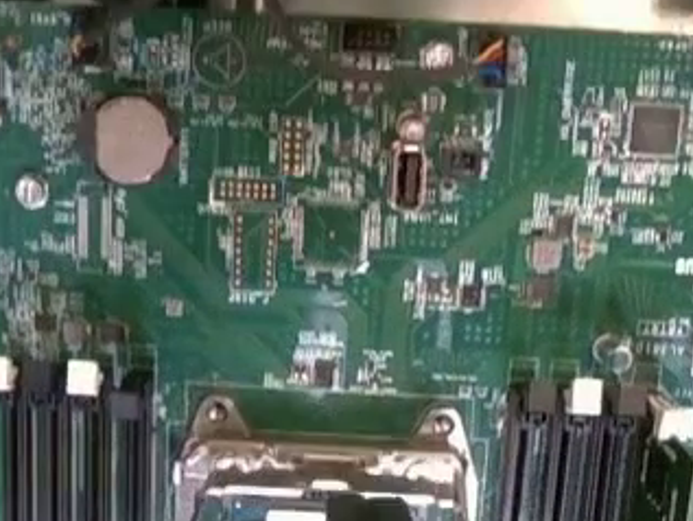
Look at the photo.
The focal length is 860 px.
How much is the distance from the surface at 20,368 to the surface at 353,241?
The distance separating the surface at 20,368 and the surface at 353,241 is roughly 8.5 cm.

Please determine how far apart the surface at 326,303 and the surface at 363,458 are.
A straight line from the surface at 326,303 to the surface at 363,458 would be 3.9 cm long.

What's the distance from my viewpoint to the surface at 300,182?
The distance from the camera to the surface at 300,182 is 20.5 cm.

